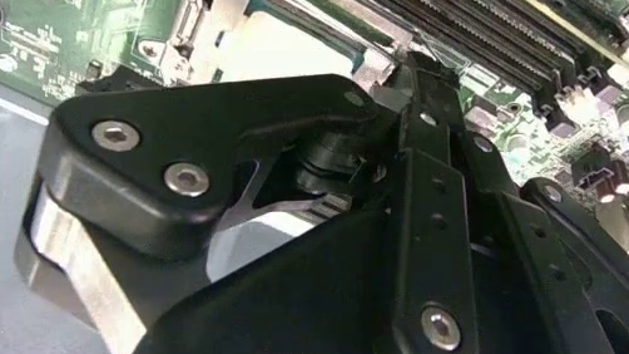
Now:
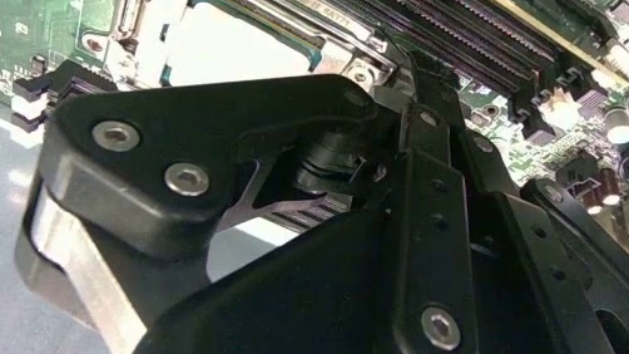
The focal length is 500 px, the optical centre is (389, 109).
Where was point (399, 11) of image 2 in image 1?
[437, 18]
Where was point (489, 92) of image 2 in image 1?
[513, 90]
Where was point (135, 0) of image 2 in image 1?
[196, 9]
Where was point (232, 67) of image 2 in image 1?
[280, 69]
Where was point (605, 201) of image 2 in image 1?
[618, 190]
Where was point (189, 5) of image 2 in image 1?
[245, 14]
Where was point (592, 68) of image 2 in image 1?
[611, 65]
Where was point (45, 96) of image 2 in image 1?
hidden
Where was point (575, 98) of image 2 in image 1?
[594, 93]
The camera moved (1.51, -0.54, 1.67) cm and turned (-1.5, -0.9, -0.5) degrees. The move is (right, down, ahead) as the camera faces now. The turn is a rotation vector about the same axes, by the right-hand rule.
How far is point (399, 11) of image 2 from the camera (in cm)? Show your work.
Match in image 1: (437, 18)
Lens distortion: small
With the camera's turn undone = (437, 18) rotated by (1.5, 0.9, 0.5) degrees = (446, 5)
Disparity in x = 446 − 399 = 47 px
Pixels from centre = 446 − 389 = 57 px
Depth = (focal length × move right − pixels from centre × move ahead) / disparity = (500 × 1.51 − 57 × 1.67) / 47 = (755 − 95.19) / 47 = 659.81 / 47 = 14.0 cm
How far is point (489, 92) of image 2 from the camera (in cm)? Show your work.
Match in image 1: (513, 90)
Lens distortion: small
With the camera's turn undone = (513, 90) rotated by (1.5, 0.9, 0.5) degrees = (522, 78)
Disparity in x = 522 − 489 = 33 px
Pixels from centre = 522 − 389 = 133 px
Depth = (focal length × move right − pixels from centre × move ahead) / disparity = (500 × 1.51 − 133 × 1.67) / 33 = (755 − 222.11) / 33 = 532.89 / 33 = 16.1 cm
